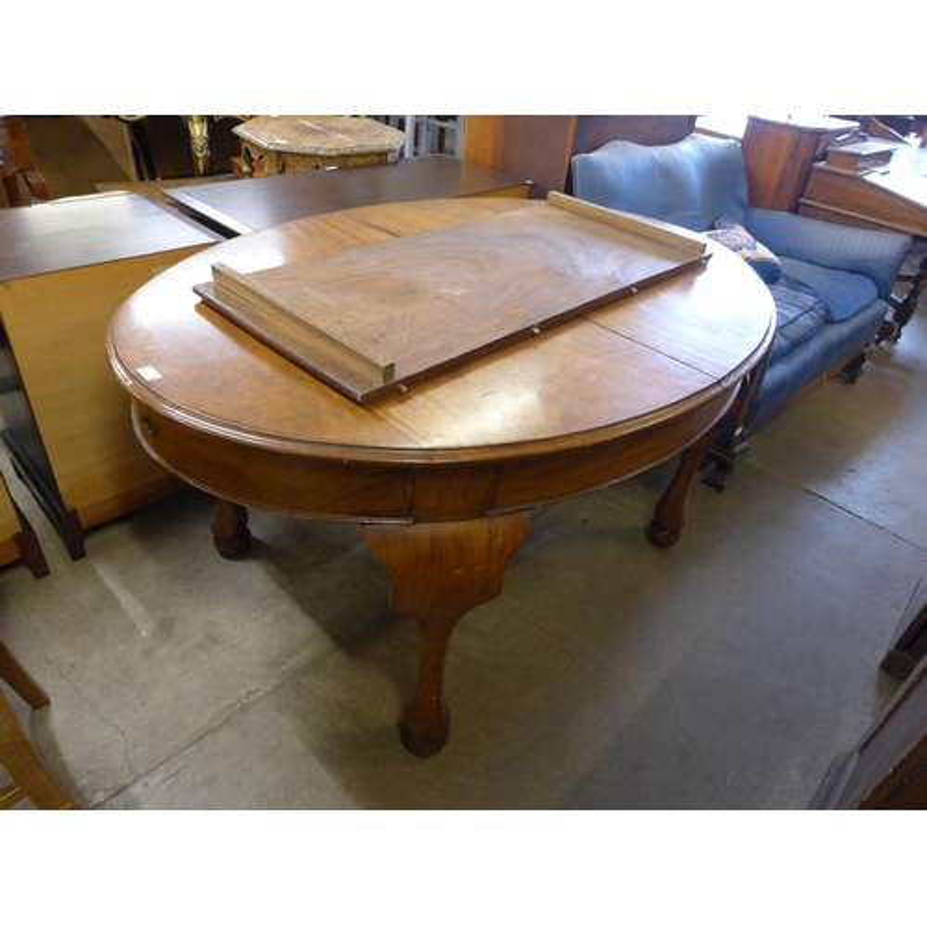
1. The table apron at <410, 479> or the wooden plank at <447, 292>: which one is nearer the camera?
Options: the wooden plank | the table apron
the table apron
